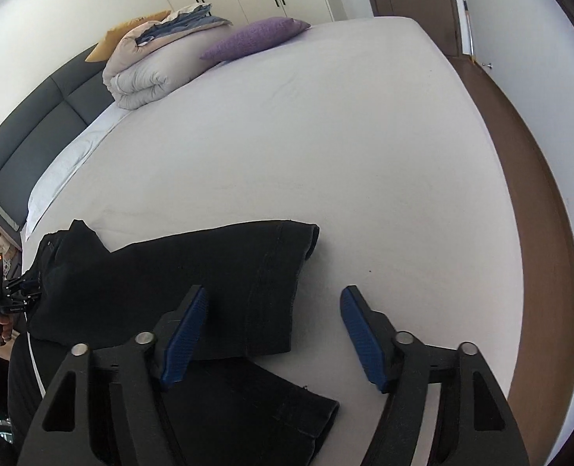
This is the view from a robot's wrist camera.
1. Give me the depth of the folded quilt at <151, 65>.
Somewhere near 85.4 centimeters.
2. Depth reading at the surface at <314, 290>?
Around 15.6 centimeters.
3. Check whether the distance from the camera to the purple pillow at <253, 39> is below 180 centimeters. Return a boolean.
True
